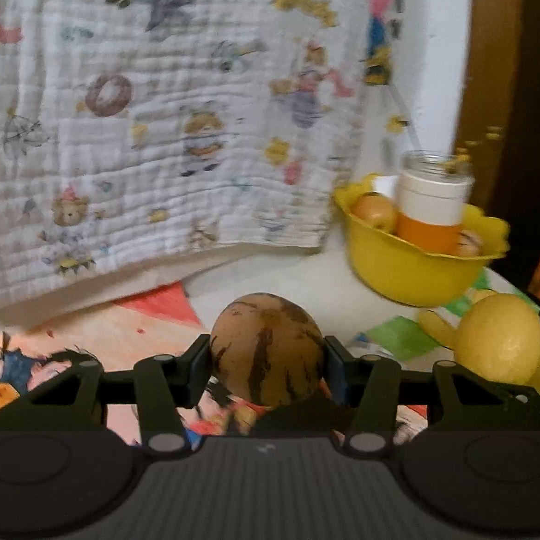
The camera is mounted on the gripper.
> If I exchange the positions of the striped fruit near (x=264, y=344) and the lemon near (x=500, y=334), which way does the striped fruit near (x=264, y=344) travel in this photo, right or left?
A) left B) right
B) right
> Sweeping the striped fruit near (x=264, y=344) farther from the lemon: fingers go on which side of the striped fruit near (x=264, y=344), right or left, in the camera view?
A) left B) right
B) right
